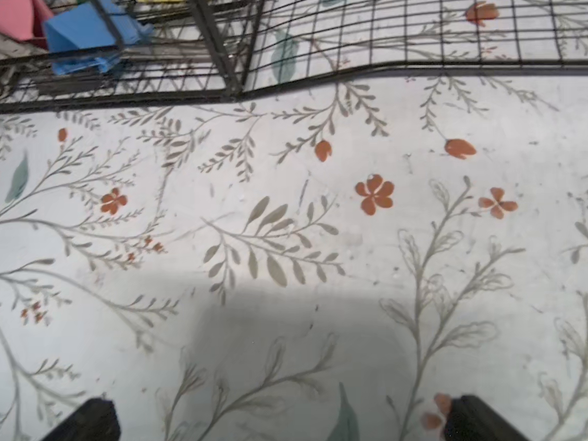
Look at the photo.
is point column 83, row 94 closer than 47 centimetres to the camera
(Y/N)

Y.

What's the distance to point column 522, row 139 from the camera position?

14.6 centimetres.

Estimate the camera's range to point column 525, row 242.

13.1 centimetres.

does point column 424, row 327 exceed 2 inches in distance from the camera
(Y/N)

Y.

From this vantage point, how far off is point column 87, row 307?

15.4 centimetres.

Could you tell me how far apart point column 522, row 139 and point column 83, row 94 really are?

23.3 centimetres.

